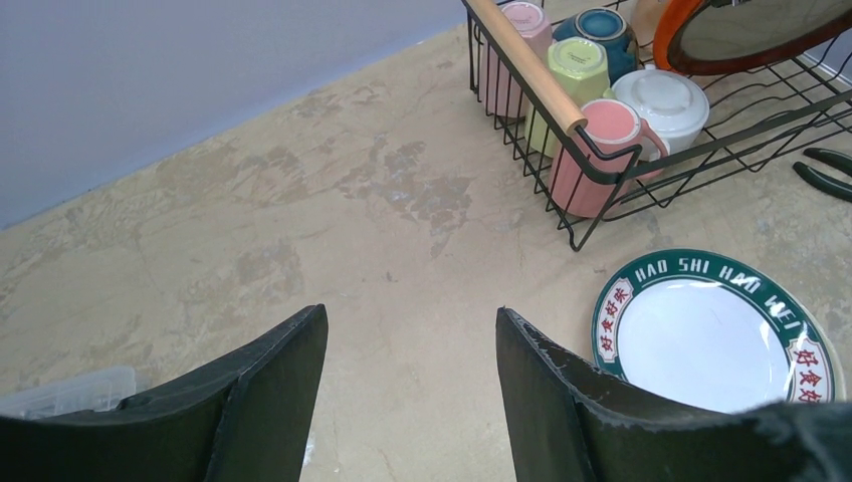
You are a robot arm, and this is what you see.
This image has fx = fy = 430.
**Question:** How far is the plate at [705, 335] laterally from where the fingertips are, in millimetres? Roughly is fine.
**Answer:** Estimate: 270 millimeters to the right.

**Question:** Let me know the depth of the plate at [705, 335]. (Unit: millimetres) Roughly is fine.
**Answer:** Roughly 411 millimeters.

